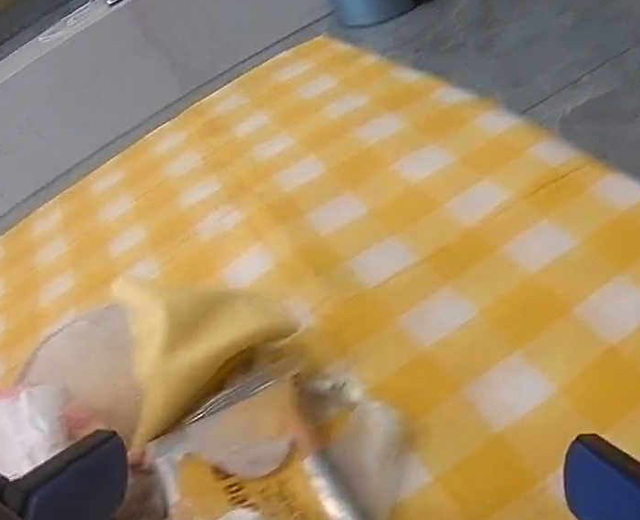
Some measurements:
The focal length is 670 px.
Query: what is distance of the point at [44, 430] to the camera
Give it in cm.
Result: Roughly 23.2 cm.
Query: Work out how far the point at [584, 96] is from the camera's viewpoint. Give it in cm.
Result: Roughly 104.8 cm.
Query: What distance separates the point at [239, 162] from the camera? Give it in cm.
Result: Roughly 46.7 cm.
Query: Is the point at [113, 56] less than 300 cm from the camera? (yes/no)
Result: Yes.
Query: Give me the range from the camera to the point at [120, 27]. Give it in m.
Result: Roughly 1.499 m.
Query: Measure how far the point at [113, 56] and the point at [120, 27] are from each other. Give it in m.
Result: Roughly 0.072 m.
